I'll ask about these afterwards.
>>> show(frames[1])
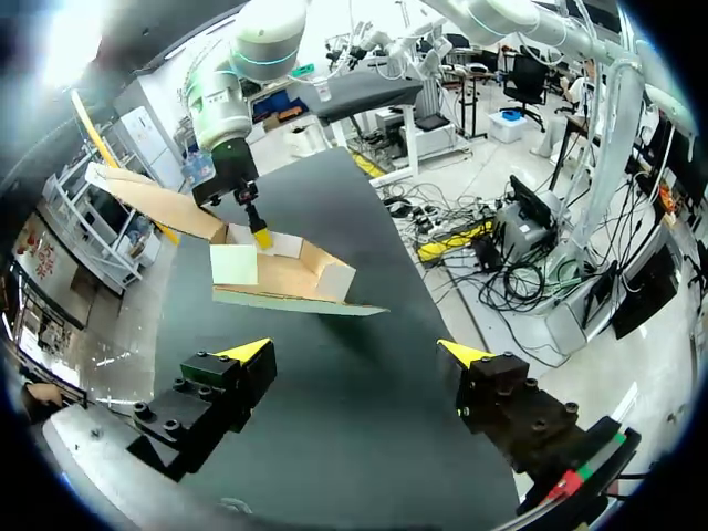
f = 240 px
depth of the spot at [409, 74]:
146.9 centimetres
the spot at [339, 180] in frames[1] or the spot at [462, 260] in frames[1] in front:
the spot at [339, 180] in frames[1]
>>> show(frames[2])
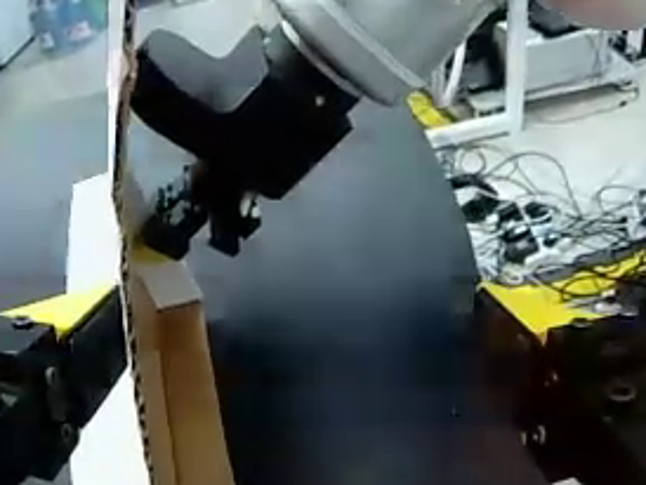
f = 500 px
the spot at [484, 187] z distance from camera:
154.8 centimetres
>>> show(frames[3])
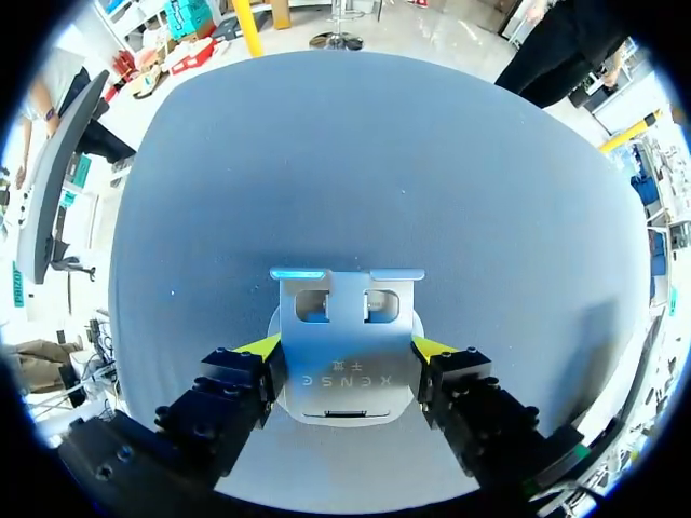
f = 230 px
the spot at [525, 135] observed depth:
16.4 centimetres
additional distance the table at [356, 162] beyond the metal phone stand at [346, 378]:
5.7 centimetres
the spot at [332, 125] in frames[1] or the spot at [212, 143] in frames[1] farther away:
the spot at [332, 125] in frames[1]
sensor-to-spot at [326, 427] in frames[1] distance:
27.2 centimetres
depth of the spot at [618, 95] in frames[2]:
178.0 centimetres
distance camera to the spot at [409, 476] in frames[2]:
28.9 centimetres
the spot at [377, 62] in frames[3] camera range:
16.5 centimetres
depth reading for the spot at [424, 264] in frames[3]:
14.4 centimetres
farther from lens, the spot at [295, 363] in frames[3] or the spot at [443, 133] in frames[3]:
the spot at [443, 133] in frames[3]
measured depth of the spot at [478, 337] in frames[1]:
91.8 centimetres
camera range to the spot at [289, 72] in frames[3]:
16.0 centimetres
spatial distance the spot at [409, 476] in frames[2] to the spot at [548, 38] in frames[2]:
171.8 centimetres
